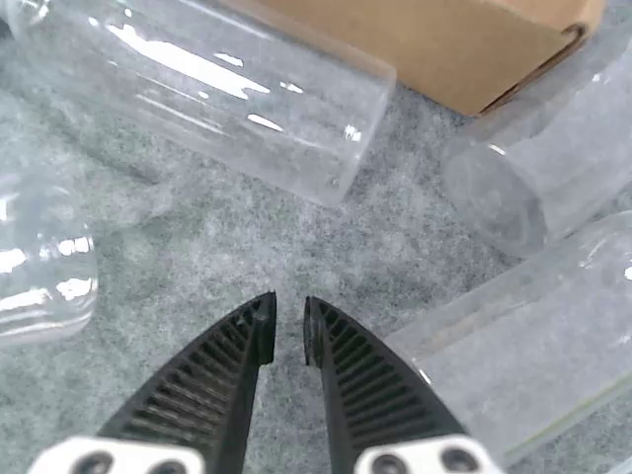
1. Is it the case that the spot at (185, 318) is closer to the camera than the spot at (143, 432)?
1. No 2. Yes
1
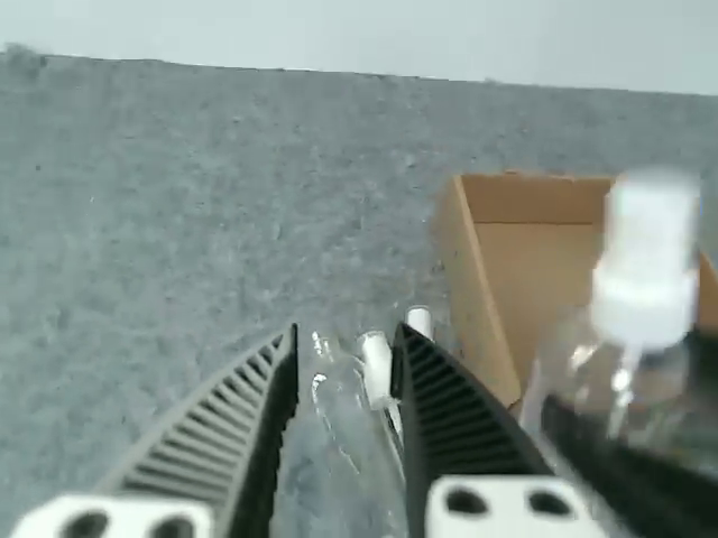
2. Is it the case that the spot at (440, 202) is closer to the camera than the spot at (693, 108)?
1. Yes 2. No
1
